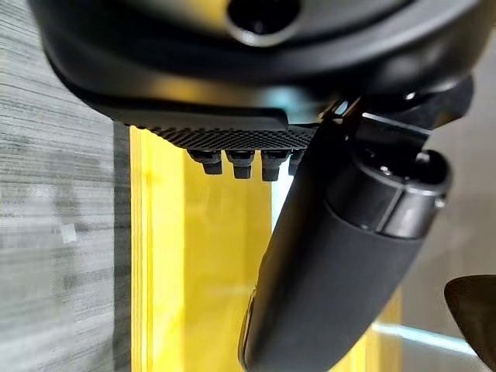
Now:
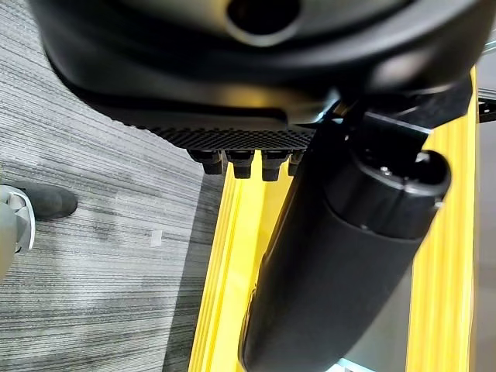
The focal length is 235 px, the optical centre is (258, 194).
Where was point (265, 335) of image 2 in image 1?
on the gripper
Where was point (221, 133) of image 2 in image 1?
on the gripper
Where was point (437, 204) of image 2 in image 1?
on the gripper
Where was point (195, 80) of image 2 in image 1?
on the gripper
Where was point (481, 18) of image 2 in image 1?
on the gripper
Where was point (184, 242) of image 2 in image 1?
[107, 232]
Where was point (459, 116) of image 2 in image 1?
on the gripper
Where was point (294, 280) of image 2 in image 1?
on the gripper
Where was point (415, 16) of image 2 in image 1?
on the gripper
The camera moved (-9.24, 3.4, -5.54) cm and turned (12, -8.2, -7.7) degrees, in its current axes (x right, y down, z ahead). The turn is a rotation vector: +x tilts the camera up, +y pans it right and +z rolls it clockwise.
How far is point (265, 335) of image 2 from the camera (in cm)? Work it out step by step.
Match in image 1: it moves with the camera, so can't triangulate
Depth by eye ≈ 9.4 cm
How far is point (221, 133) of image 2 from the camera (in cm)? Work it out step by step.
Match in image 1: it moves with the camera, so can't triangulate
Depth by eye ≈ 8.2 cm
